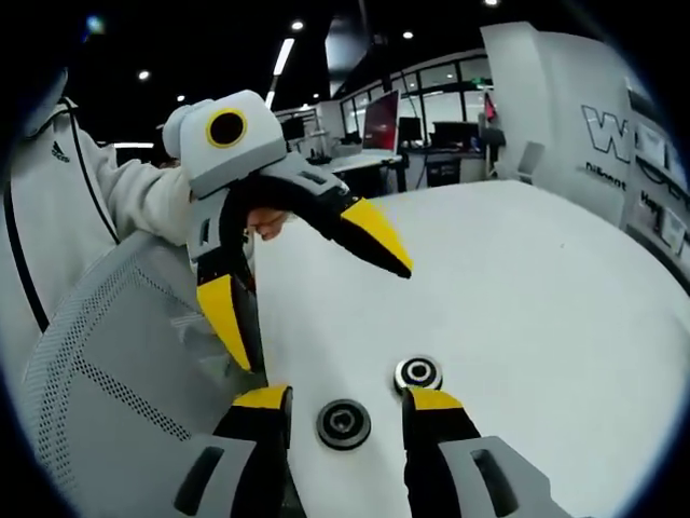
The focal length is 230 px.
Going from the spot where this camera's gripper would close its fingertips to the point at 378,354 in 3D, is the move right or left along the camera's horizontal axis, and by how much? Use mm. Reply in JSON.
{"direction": "right", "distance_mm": 26}

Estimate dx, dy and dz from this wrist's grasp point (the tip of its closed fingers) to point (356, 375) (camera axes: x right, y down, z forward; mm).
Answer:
(3, 35, 77)

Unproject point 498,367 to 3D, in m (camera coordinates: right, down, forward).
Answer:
(0.146, 0.092, 0.174)

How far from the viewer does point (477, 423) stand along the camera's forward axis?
13.7cm

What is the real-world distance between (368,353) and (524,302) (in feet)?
0.69

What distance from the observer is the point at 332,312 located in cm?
27.6

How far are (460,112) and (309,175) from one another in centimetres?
310.8

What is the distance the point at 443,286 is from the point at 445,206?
0.31 m

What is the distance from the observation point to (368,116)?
72.0 cm

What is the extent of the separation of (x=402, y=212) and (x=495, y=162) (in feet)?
6.43

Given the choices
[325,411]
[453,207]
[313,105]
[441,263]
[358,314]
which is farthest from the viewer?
[313,105]

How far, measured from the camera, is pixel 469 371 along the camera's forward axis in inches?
7.09

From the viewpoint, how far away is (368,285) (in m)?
0.31

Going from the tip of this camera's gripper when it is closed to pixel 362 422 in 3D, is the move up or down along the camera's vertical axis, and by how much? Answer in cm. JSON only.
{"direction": "down", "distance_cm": 5.3}

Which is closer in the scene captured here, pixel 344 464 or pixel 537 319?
pixel 344 464

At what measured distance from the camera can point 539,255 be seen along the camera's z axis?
11.68 inches

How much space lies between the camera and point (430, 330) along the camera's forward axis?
9.04 inches

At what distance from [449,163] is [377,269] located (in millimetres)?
1764

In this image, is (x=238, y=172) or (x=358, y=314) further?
(x=358, y=314)

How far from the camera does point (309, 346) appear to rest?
238 millimetres

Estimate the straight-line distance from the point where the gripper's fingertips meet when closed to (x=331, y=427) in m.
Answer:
0.07

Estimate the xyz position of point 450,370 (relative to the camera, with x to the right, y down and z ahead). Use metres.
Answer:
(0.096, 0.092, 0.187)

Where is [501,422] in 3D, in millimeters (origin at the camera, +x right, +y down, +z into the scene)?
(130, 127, 130)

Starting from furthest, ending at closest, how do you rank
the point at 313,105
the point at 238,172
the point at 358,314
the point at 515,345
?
the point at 313,105 > the point at 358,314 > the point at 515,345 > the point at 238,172

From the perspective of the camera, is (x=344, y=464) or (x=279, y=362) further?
(x=279, y=362)

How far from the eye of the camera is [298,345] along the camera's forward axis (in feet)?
0.79

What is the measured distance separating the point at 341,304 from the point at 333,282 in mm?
51
